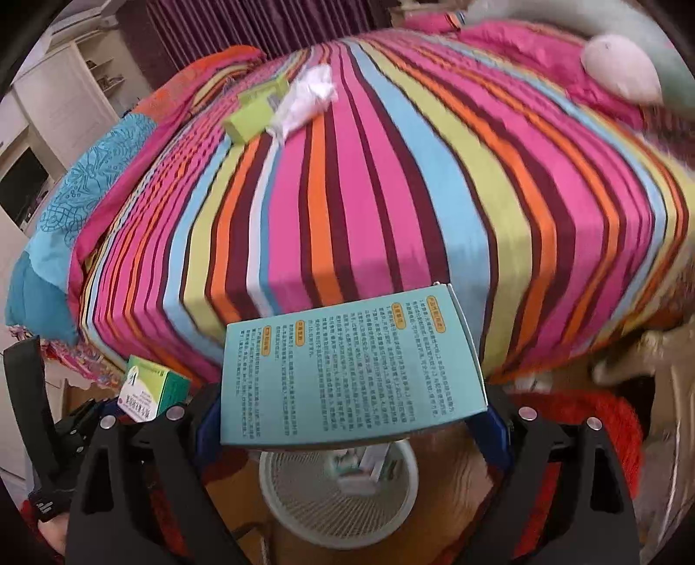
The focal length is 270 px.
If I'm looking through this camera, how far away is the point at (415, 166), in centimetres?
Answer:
I'd estimate 20.3 centimetres.
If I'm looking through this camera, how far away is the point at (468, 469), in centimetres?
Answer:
I'd estimate 44.1 centimetres.
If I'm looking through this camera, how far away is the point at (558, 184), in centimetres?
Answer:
I'd estimate 16.0 centimetres.
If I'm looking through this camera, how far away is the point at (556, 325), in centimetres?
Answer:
I'd estimate 22.7 centimetres.
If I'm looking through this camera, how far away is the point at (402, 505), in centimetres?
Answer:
I'd estimate 27.3 centimetres.
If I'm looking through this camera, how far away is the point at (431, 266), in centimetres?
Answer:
I'd estimate 17.6 centimetres.
